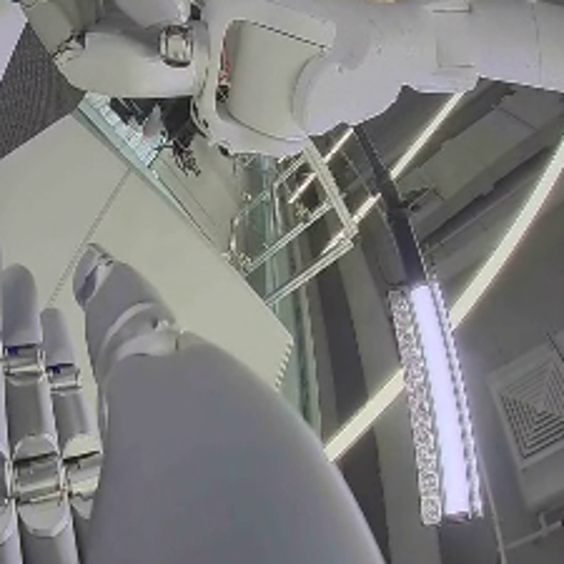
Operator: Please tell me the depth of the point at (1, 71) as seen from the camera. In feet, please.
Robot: 0.8 feet
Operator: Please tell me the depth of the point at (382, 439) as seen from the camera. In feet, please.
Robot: 8.3 feet
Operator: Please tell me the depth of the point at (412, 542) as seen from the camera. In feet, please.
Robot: 6.5 feet
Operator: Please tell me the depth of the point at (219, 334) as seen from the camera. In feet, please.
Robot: 4.6 feet
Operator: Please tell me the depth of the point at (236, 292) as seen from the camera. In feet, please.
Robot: 4.8 feet
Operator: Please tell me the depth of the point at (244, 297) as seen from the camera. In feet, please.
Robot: 4.8 feet
